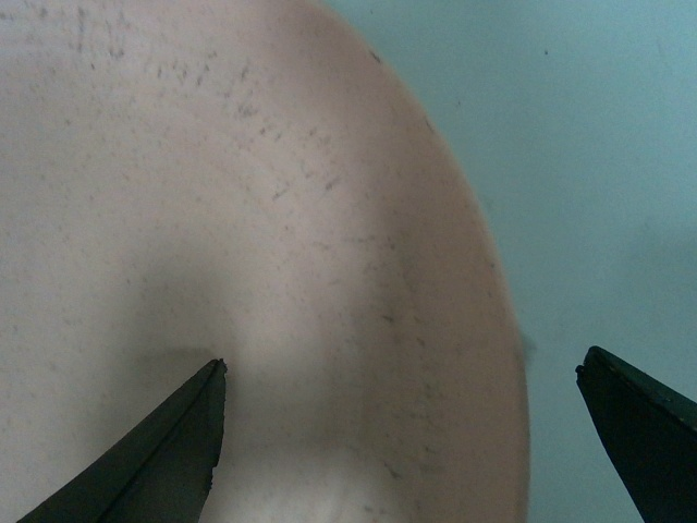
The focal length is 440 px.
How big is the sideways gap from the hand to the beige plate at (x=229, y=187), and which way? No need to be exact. It's 4cm left.
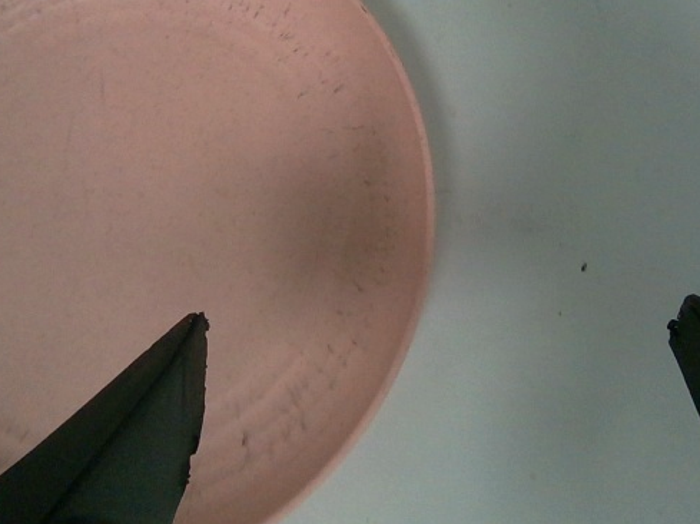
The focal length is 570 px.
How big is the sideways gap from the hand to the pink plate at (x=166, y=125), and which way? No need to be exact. It's 9cm left.
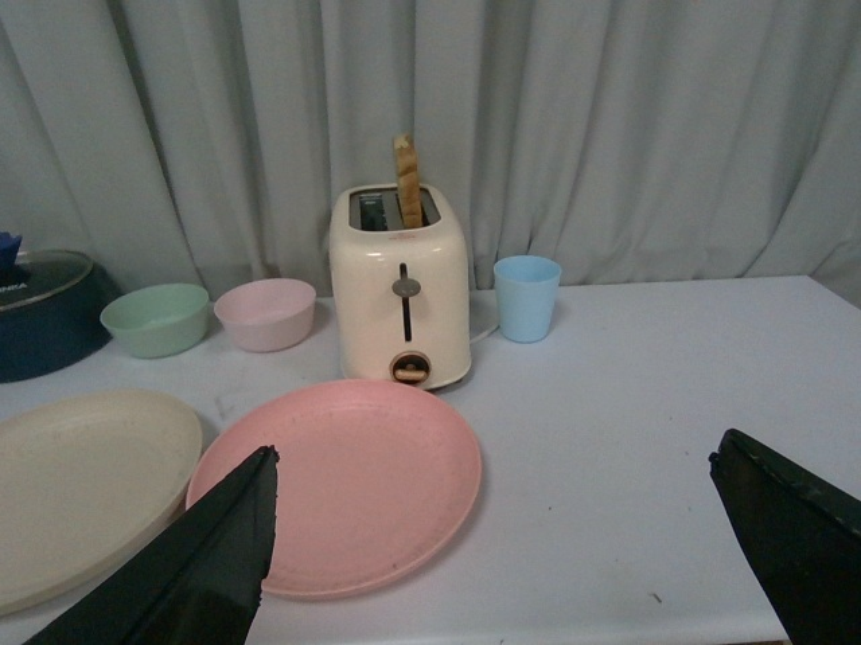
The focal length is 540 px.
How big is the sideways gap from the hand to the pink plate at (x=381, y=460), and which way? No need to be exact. It's 5cm left.
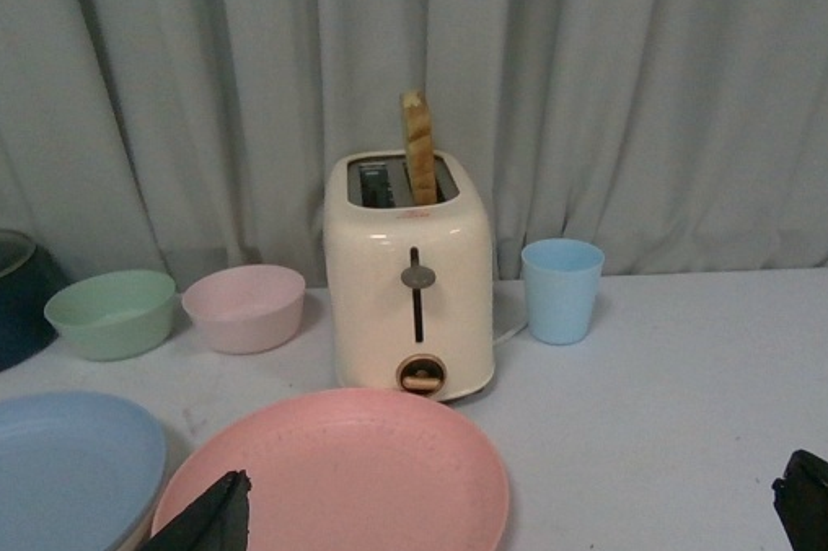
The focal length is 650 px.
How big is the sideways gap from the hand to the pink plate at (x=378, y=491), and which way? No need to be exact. It's 5cm left.
